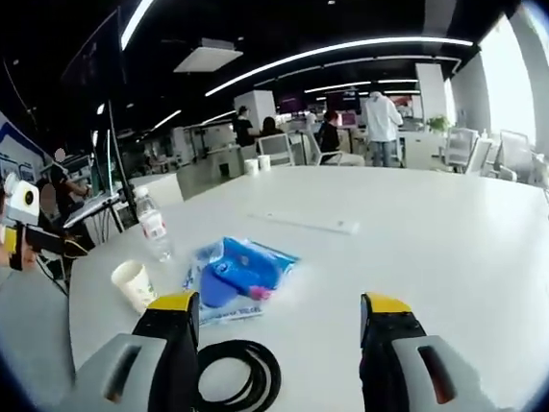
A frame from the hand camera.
From the camera's viewpoint, the farther of pixel <314, 57> and the paper cup located at <134, 283> is pixel <314, 57>.
From where the picture was taken, pixel <275, 212> is about 572 millimeters away.
Relative to the camera, pixel <284, 176> sits at a depth of 970 millimeters.
The estimated depth of pixel <233, 353> from the camera is 189 millimeters.
Of pixel <256, 160> and pixel <260, 281>, the one in front from the camera's view is pixel <260, 281>.
The distance between the lens and pixel <301, 146> is 3545 millimeters.
